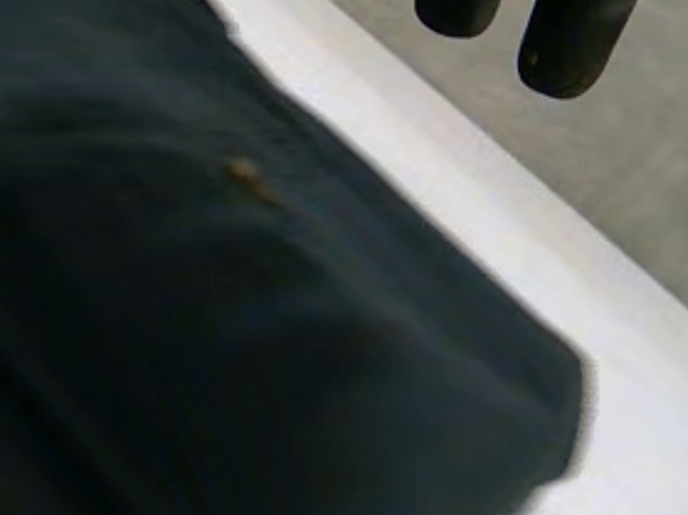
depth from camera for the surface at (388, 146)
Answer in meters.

0.574 meters

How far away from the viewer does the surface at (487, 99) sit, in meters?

0.824 meters

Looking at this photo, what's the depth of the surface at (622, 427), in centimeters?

43.4 centimeters

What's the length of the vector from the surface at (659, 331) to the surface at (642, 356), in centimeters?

8.2 centimeters

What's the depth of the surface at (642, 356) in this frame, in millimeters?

547 millimeters

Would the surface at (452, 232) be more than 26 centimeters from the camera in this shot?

yes

